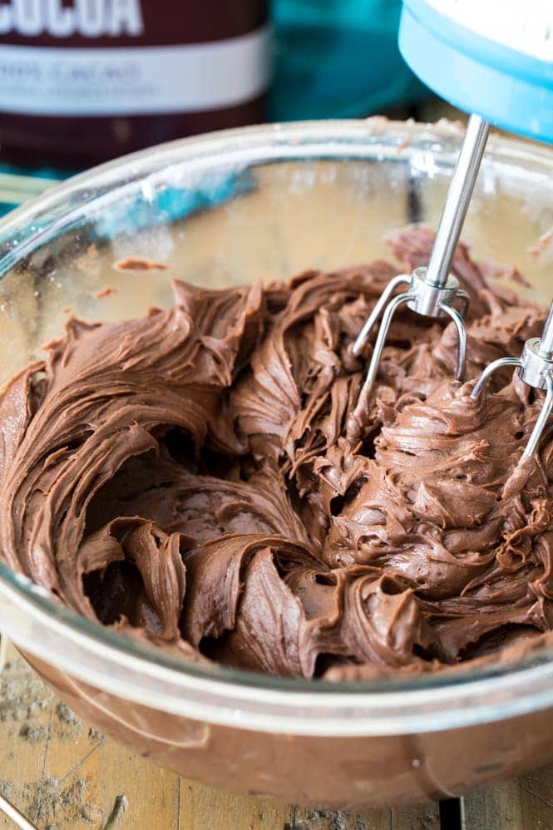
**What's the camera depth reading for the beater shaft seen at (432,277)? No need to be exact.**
0.51 m

